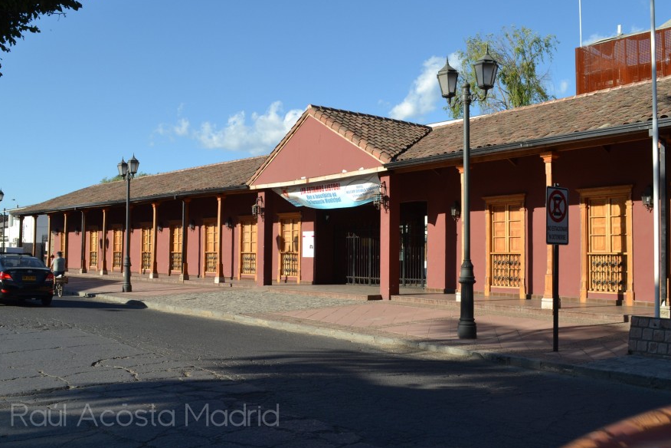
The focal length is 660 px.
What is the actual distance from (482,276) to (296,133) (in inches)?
291

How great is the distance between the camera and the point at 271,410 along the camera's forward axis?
251 inches

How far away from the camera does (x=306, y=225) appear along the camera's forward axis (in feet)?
74.9

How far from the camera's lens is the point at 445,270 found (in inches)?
716

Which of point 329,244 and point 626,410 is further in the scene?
point 329,244

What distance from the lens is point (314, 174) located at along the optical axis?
64.9 feet

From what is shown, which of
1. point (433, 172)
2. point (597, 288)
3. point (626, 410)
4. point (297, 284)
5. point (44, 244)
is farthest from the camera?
point (44, 244)

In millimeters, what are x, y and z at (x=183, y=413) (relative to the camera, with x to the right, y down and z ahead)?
(-1430, 1776, 6220)

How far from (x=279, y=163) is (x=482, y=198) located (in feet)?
23.2

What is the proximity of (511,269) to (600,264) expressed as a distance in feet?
7.82

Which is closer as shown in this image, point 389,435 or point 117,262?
point 389,435

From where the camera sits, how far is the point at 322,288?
20838 mm

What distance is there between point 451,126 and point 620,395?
12830 mm

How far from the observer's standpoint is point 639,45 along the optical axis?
18307mm

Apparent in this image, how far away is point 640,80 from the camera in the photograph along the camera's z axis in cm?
1816

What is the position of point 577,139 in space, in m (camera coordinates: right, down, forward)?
(4.84, -1.70, 13.16)

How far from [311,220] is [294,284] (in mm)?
2300

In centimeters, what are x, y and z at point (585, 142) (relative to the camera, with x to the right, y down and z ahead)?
(508, -166, 1333)

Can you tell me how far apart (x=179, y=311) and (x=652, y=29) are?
40.1ft

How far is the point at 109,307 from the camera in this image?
689 inches

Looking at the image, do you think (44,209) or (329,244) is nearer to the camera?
(329,244)

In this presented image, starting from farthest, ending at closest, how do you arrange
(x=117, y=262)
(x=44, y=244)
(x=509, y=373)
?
(x=44, y=244) > (x=117, y=262) > (x=509, y=373)

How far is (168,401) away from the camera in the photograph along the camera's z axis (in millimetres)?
6667
